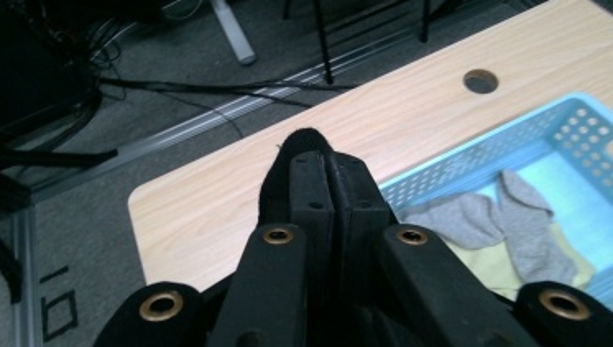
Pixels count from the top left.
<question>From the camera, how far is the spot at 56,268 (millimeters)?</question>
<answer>I'd say 1147 mm.</answer>
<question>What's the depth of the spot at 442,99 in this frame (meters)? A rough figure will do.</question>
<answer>About 0.54 m.</answer>
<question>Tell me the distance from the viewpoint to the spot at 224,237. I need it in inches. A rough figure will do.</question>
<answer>Close to 18 in.</answer>
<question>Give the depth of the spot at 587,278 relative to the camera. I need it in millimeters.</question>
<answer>Maybe 389 mm.</answer>
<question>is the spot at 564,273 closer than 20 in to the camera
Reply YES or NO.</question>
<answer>YES</answer>
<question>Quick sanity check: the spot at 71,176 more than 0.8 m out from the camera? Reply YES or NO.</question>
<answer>YES</answer>
